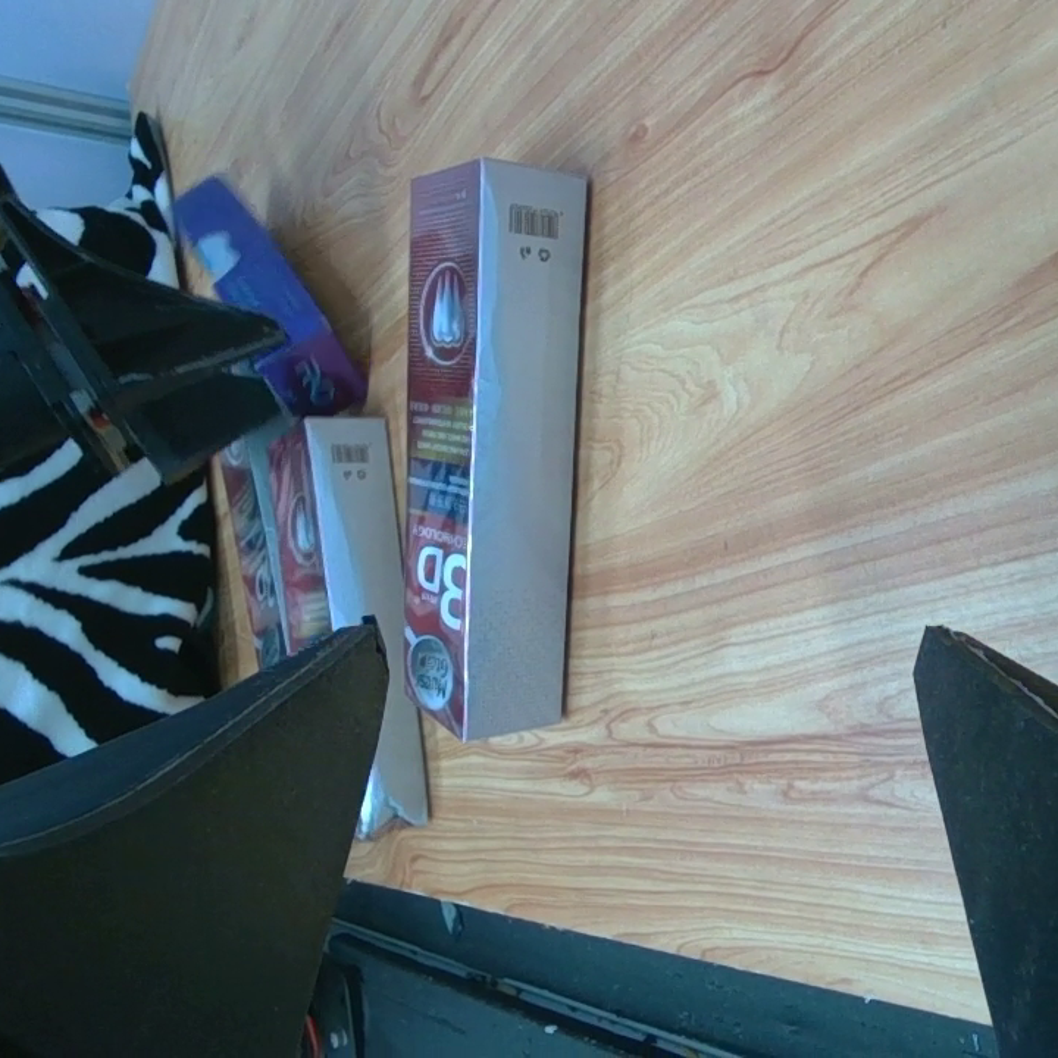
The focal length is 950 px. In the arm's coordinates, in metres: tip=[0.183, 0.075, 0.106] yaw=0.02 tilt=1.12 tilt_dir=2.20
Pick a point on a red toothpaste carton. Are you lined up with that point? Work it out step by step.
Red toothpaste carton: at (495, 232)
Spot straight below the gripper: (991, 584)
Offset right in the image ≈ -0.152 m
Offset up in the image ≈ 0.102 m
Image right, in the arm's axes = (cos(yaw), sin(yaw)) = (cos(0.02), sin(0.02)) = (1.000, 0.020)
Image up, in the arm's axes = (-sin(yaw), cos(yaw)) = (-0.020, 1.000)
Move = offset right * image right + offset up * image up = -0.152 * (1.000, 0.020) + 0.102 * (-0.020, 1.000) = (-0.154, 0.099) m
New position = tip + move = (0.183, 0.075) + (-0.154, 0.099) = (0.029, 0.174) m
Distance to move = sqrt((-0.154)^2 + 0.099^2) = 0.183 m
Lined up (within 0.02 m)? 0.183 >= 0.02, so no
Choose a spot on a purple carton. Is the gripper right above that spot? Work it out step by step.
Purple carton: at (313, 376)
Spot straight below the gripper: (991, 584)
Offset right in the image ≈ -0.361 m
Offset up in the image ≈ 0.075 m
Image right, in the arm's axes = (cos(yaw), sin(yaw)) = (cos(0.02), sin(0.02)) = (1.000, 0.020)
Image up, in the arm's axes = (-sin(yaw), cos(yaw)) = (-0.020, 1.000)
Move = offset right * image right + offset up * image up = -0.361 * (1.000, 0.020) + 0.075 * (-0.020, 1.000) = (-0.362, 0.068) m
New position = tip + move = (0.183, 0.075) + (-0.362, 0.068) = (-0.179, 0.143) m
Distance to move = sqrt((-0.362)^2 + 0.068^2) = 0.368 m
Lined up (within 0.02 m)? 0.368 >= 0.02, so no
